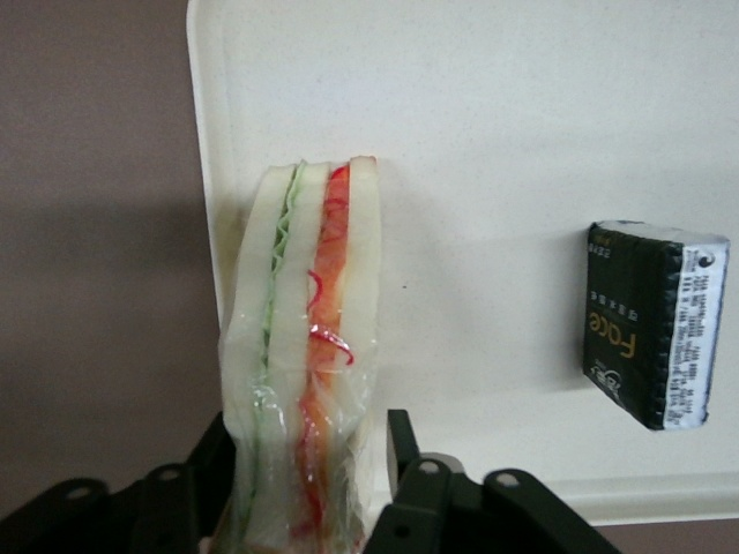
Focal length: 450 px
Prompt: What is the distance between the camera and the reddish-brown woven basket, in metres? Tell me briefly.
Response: I can't find the reddish-brown woven basket in this picture.

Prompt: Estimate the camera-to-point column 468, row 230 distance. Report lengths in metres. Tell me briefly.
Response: The depth is 0.201 metres.

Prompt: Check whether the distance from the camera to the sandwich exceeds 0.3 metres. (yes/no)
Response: No.

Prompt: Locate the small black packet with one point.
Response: column 652, row 324

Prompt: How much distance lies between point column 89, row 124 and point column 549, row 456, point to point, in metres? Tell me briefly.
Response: Approximately 0.266 metres.

